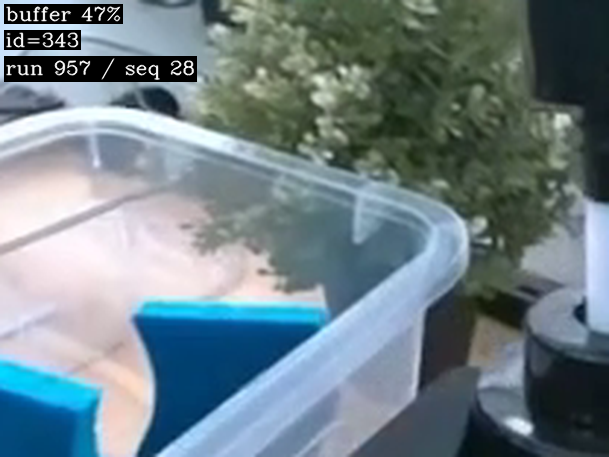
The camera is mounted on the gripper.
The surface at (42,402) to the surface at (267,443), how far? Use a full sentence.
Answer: Going straight from the surface at (42,402) to the surface at (267,443) covers 10.7 centimeters.
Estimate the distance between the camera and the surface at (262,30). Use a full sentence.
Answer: The depth of the surface at (262,30) is 38.6 centimeters.
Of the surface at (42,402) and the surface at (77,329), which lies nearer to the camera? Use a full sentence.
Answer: Comparing the surface at (42,402) with the surface at (77,329), the nearer to the camera is the surface at (42,402).
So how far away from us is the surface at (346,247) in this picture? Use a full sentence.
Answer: The z-distance from the camera to the surface at (346,247) is 34.2 centimeters.
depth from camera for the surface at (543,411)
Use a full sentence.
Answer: The surface at (543,411) is at a depth of 8.6 centimeters.
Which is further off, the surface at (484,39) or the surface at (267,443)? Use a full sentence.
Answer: As for the surface at (484,39) and the surface at (267,443), the farther away is the surface at (484,39).
